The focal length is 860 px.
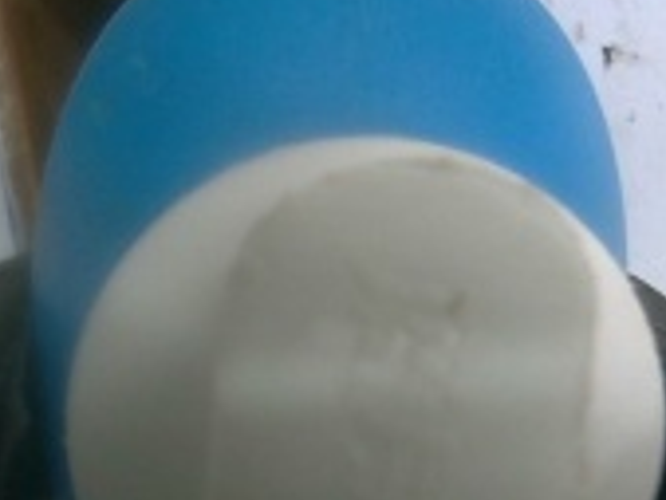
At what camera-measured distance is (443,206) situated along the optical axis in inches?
2.52

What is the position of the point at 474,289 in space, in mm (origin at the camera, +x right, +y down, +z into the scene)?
(10, 3, 63)

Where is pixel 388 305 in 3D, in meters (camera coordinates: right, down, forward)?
(0.004, 0.004, 0.062)

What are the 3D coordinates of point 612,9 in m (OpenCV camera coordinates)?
(0.101, -0.088, 0.334)

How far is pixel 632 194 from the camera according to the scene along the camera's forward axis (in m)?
0.341

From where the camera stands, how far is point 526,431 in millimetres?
63

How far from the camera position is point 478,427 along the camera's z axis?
62 mm

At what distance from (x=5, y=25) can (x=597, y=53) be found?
0.234 metres

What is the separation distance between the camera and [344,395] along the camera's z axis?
0.061 m

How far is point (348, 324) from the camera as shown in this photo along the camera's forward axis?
2.42 inches

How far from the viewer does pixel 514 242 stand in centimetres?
6.4

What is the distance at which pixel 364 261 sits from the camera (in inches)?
2.46

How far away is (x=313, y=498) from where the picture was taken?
61mm
